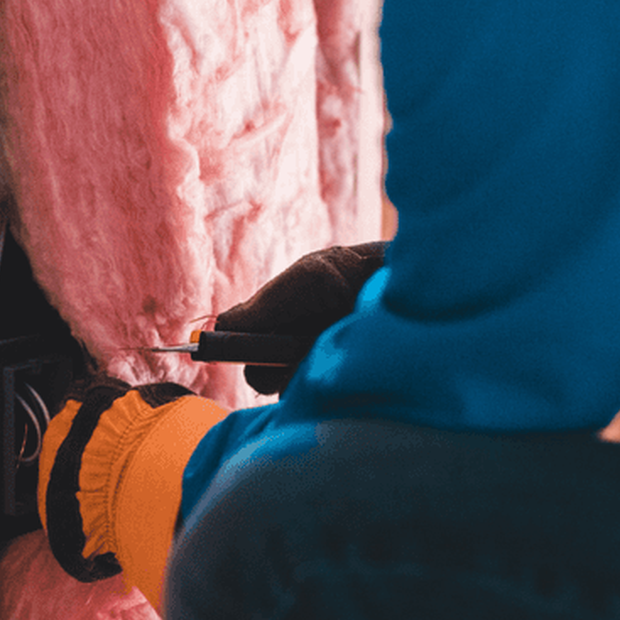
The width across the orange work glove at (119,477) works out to 4.3 inches.
